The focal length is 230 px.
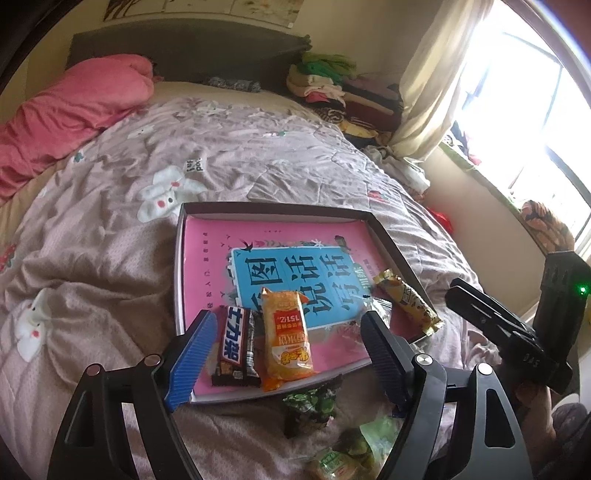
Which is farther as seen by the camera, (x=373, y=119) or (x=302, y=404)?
(x=373, y=119)

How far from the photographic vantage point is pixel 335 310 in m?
0.251

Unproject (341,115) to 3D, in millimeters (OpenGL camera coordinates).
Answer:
(363, 992, -1405)

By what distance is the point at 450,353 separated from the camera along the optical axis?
24.8cm

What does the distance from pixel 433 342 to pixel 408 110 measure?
6.053 ft

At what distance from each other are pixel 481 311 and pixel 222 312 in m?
0.223

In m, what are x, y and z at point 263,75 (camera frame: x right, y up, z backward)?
(-0.225, 1.437, -1.435)

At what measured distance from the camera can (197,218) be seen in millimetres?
271

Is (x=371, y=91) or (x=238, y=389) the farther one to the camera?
(x=371, y=91)

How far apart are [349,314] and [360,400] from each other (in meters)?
0.101

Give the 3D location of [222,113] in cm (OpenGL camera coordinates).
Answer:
(-23.2, 47.0, -64.2)

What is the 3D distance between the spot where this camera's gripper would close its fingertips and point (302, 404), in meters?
0.079

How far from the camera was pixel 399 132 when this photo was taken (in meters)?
1.470

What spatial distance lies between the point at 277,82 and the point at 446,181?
1588mm

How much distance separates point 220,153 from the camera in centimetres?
44.2

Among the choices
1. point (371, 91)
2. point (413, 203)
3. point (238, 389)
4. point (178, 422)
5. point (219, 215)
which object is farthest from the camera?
point (371, 91)

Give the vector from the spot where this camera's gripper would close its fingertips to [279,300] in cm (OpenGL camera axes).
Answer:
(-1.0, -1.0, -8.0)

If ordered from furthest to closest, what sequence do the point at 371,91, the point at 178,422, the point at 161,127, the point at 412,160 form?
1. the point at 371,91
2. the point at 412,160
3. the point at 161,127
4. the point at 178,422

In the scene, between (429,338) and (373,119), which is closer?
(429,338)

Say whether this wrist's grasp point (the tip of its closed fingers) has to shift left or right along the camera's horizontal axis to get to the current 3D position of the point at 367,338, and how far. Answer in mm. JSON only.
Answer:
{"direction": "right", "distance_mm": 39}

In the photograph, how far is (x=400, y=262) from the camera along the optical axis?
0.317 metres

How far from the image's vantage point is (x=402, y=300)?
0.866ft

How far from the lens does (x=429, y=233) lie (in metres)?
0.472

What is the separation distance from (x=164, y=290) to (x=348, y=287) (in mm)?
212

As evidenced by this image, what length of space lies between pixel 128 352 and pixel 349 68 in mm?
2015

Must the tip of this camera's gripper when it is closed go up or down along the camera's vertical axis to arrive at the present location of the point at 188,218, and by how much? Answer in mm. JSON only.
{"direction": "up", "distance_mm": 78}

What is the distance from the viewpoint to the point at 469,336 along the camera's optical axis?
29.5cm
